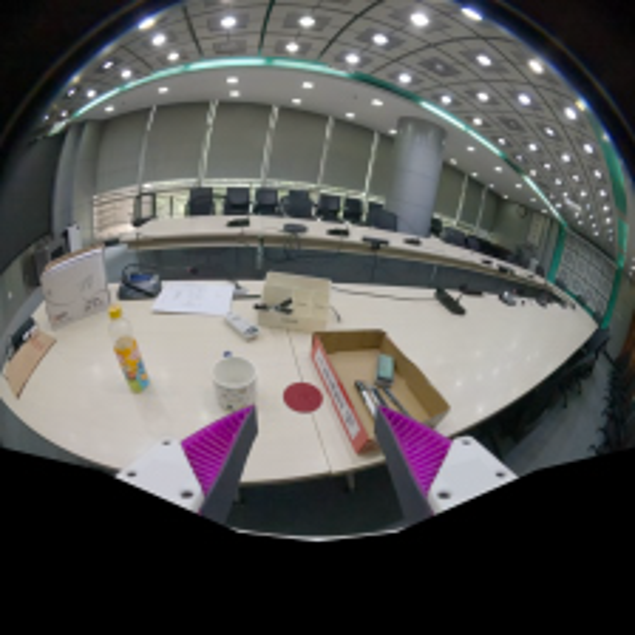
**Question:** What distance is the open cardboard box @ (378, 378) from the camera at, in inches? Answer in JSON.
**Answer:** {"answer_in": 23.6}

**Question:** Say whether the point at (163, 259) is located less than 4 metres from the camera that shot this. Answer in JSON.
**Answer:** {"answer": true}

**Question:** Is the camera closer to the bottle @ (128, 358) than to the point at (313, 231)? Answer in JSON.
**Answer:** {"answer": true}

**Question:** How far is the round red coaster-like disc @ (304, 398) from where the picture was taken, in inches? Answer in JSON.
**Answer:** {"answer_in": 21.4}

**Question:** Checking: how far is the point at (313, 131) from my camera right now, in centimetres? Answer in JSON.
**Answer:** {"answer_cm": 453.3}

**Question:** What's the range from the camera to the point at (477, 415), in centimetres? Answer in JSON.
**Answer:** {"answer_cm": 53.7}

